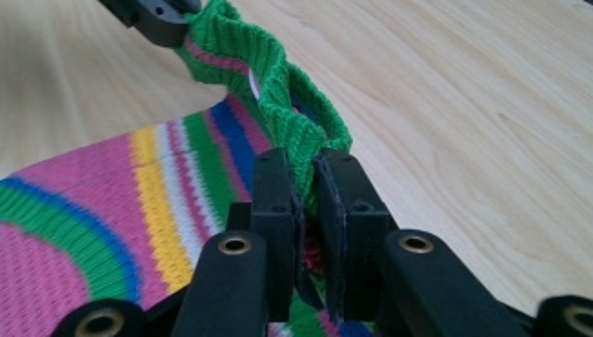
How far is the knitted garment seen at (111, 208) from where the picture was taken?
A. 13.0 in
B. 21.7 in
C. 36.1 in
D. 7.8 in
D.
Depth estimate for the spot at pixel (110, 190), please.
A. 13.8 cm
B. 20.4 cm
B.
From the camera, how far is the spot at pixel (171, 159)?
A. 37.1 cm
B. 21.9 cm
B.
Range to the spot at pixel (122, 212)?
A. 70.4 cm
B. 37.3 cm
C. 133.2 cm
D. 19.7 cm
D.
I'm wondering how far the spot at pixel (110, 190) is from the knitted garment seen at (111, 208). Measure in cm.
1.2 cm.
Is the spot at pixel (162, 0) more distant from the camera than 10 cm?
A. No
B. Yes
B.
